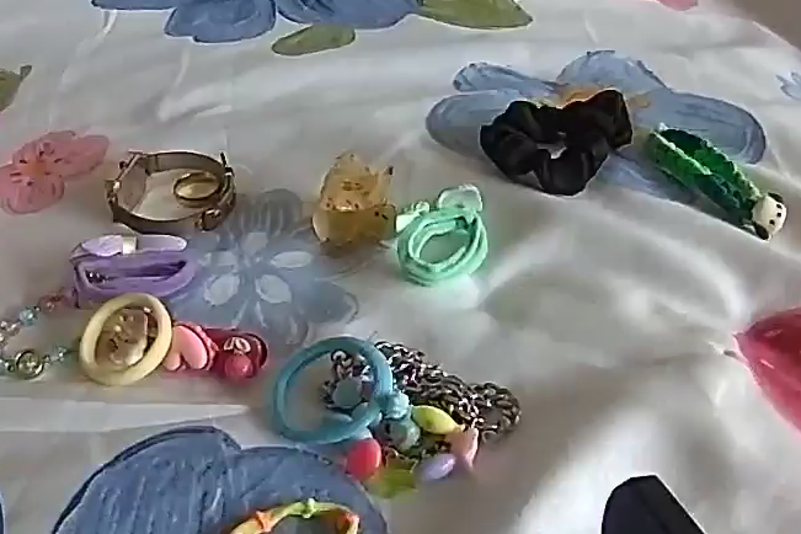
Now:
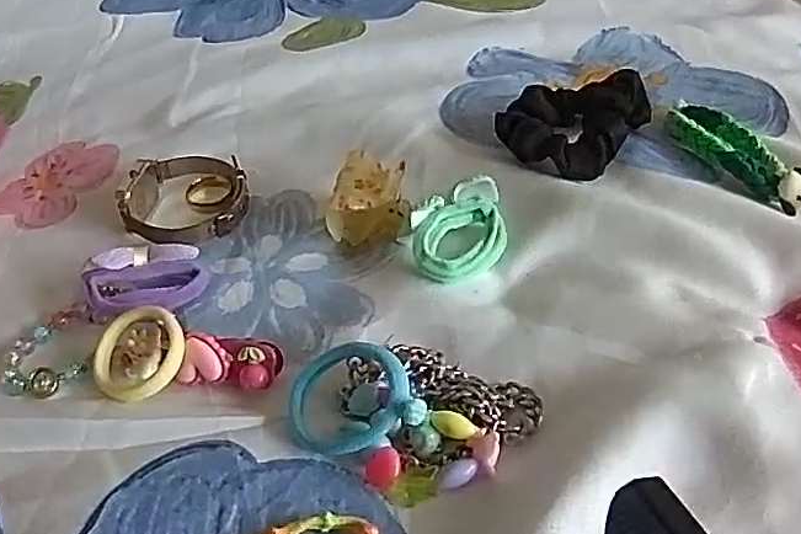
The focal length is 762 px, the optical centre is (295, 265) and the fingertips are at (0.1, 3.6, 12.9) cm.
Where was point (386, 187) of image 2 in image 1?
[373, 191]
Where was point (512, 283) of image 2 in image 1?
[492, 289]
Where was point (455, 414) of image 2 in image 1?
[436, 409]
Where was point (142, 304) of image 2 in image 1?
[129, 291]
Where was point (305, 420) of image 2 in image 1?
[289, 410]
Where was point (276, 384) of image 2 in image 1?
[260, 374]
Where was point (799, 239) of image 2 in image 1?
[771, 262]
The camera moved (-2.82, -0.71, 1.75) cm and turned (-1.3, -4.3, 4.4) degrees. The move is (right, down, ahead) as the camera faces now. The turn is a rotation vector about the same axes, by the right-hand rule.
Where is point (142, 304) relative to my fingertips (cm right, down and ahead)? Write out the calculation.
Match in image 1: (129, 291)
Lens distortion: too large to triangulate
Estimated depth ≈ 28.3 cm
Right of the camera = (x - centre x) * depth / focal length = (142 - 295) * 28.3 / 762 = -5.7 cm
Down from the camera = (y - centre y) * depth / focal length = (304 - 265) * 28.3 / 762 = 1.4 cm
From the fingertips = (right, down, depth) - fingertips = (-5.7, 1.4, 28.3) - (0.1, 3.6, 12.9) = (-5.8, -2.2, 15.4) cm
Would the fingertips close on that exact spot? no
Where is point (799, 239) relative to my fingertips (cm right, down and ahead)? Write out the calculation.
Match in image 1: (771, 262)
Lens distortion: too large to triangulate
Estimated depth ≈ 25.2 cm
Right of the camera ≈ 19.9 cm
Down from the camera ≈ -1.0 cm
From the fingertips = (right, down, depth) - fingertips = (19.9, -1.0, 25.2) - (0.1, 3.6, 12.9) = (19.8, -4.6, 12.3) cm
Would the fingertips close on that exact spot? no
